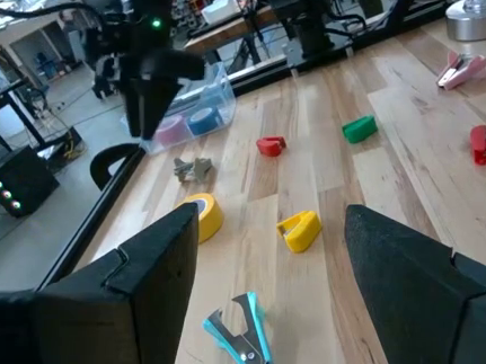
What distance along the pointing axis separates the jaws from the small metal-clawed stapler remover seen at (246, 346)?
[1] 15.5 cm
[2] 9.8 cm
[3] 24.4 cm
2
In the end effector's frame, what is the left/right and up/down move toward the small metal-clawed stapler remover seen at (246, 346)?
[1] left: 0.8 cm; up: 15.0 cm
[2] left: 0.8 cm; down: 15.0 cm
2
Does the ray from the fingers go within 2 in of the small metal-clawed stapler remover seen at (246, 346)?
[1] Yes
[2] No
2
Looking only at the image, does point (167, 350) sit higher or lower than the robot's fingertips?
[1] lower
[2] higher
1
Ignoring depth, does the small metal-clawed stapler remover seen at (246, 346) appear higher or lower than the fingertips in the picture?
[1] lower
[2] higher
1
